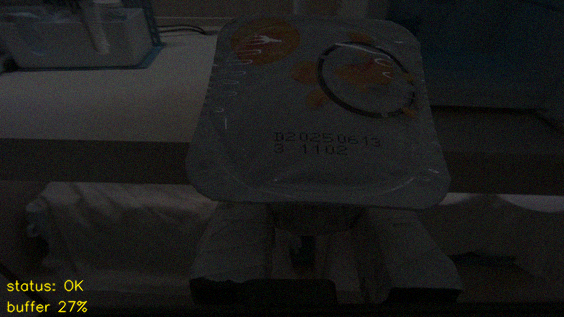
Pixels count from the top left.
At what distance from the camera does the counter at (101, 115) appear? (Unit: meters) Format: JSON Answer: {"answer_m": 0.515}
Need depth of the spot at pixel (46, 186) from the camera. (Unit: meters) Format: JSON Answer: {"answer_m": 0.826}
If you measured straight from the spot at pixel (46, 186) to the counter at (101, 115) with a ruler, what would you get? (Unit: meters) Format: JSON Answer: {"answer_m": 0.497}
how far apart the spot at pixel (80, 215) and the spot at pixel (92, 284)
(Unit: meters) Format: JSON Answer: {"answer_m": 0.192}
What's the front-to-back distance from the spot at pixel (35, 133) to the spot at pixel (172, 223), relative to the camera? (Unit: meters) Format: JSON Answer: {"answer_m": 0.290}
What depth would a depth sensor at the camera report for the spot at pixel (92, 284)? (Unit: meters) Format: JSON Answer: {"answer_m": 0.780}
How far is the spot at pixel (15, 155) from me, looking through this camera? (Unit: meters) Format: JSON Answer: {"answer_m": 0.479}
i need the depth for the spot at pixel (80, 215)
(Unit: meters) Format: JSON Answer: {"answer_m": 0.770}
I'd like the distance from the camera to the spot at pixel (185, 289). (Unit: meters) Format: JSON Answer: {"answer_m": 0.776}
